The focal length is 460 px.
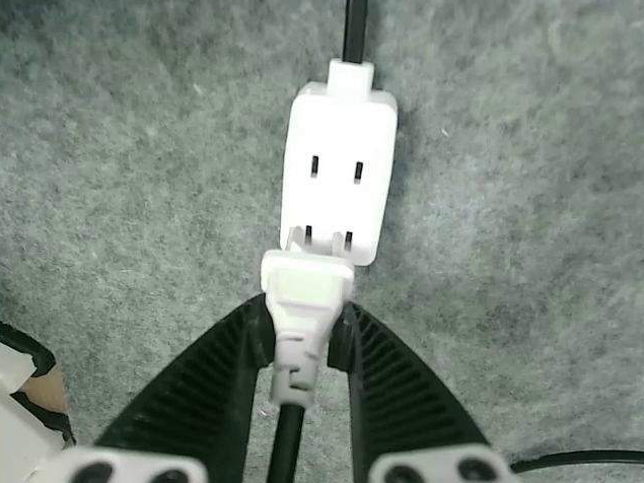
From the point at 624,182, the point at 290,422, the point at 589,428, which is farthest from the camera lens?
the point at 589,428

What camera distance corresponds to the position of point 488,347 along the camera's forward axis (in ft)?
0.57

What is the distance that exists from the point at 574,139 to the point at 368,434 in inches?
3.98

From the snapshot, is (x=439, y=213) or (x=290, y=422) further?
(x=439, y=213)

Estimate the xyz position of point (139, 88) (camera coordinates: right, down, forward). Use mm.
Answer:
(-56, -47, 141)

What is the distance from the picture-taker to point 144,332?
0.20 metres

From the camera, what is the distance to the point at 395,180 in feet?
0.48

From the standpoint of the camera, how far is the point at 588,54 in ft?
0.39

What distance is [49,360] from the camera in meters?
0.21

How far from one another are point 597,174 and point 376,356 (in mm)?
87

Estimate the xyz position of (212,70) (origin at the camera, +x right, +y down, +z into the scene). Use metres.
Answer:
(-0.032, -0.050, 0.136)

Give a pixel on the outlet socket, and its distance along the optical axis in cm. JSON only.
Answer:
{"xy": [339, 165], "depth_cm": 12.6}

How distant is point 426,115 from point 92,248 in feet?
0.43

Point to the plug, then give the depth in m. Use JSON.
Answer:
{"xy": [303, 294], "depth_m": 0.121}

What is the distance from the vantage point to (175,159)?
15.2 centimetres

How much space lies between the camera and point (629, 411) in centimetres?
18.2

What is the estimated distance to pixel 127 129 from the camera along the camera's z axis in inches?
5.87

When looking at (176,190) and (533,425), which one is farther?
(533,425)

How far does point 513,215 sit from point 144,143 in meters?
0.12
